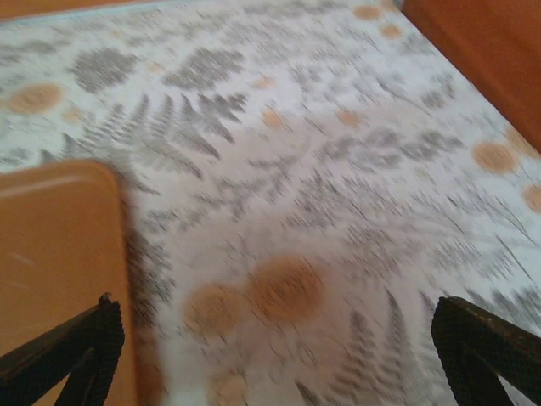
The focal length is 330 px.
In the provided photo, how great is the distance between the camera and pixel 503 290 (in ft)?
0.58

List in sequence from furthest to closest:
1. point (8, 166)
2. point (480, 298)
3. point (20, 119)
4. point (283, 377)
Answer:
1. point (20, 119)
2. point (8, 166)
3. point (480, 298)
4. point (283, 377)

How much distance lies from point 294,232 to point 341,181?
0.05 metres

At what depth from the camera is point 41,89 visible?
27.0 cm

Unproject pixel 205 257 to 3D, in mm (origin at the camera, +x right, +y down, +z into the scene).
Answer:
(-37, 31, 187)

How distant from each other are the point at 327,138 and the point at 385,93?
71 mm

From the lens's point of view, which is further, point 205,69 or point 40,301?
point 205,69

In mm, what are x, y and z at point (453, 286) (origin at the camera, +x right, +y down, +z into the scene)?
(99, 45, 177)

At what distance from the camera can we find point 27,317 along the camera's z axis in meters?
0.17

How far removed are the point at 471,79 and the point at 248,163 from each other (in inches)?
10.01

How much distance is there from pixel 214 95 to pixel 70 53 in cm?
14.9

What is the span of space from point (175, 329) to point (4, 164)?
0.568 feet

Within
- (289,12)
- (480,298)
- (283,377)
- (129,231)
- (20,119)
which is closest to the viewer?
(283,377)

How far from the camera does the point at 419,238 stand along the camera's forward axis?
19.4 centimetres

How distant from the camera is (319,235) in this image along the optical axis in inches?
7.68

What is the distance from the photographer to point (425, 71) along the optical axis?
28.2 centimetres

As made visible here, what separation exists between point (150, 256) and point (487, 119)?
0.26 metres

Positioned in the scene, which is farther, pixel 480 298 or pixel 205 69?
pixel 205 69

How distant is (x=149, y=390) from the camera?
0.15 metres

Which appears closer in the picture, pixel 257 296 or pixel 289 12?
pixel 257 296

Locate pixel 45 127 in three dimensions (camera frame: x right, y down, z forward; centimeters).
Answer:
(-16.8, -5.6, 24.6)

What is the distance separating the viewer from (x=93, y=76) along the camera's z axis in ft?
0.92

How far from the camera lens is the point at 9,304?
0.552 feet
